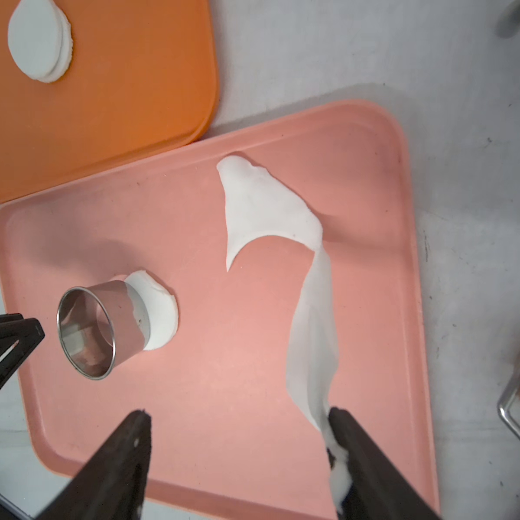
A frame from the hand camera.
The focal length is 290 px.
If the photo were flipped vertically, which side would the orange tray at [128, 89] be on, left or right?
Left
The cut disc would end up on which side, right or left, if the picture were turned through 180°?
Right
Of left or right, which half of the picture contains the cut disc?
Left
